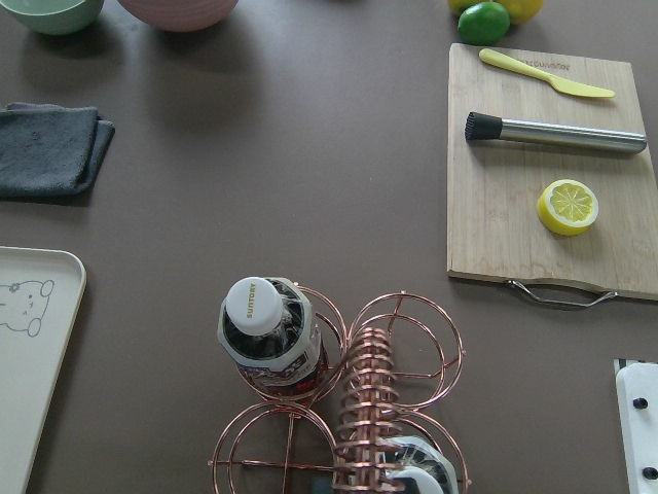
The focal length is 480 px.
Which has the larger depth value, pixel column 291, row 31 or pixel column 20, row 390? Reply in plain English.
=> Comparing pixel column 20, row 390 and pixel column 291, row 31, the more distant object is pixel column 291, row 31.
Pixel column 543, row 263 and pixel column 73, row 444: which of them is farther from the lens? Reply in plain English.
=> Depth comparison of pixel column 543, row 263 and pixel column 73, row 444: the farther is pixel column 543, row 263.
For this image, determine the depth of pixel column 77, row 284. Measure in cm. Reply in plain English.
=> The depth of pixel column 77, row 284 is 49.3cm.
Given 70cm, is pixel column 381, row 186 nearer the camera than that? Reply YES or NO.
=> YES
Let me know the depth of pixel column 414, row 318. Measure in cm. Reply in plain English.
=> Pixel column 414, row 318 is at a depth of 49.0cm.
